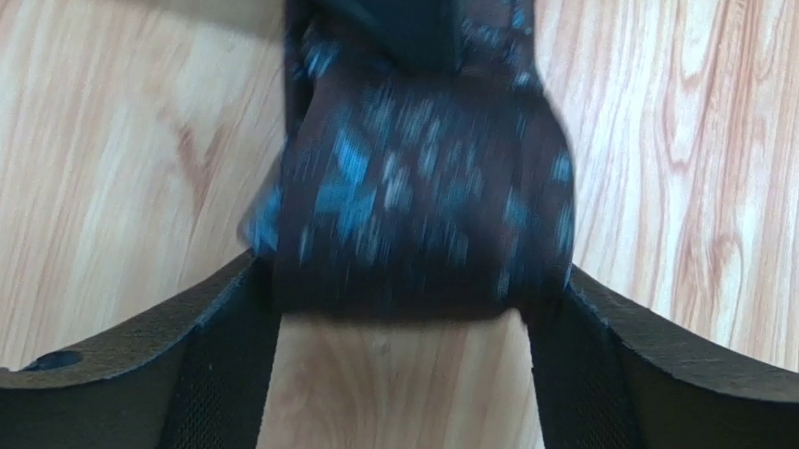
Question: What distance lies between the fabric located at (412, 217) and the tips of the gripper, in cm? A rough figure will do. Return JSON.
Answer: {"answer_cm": 4}

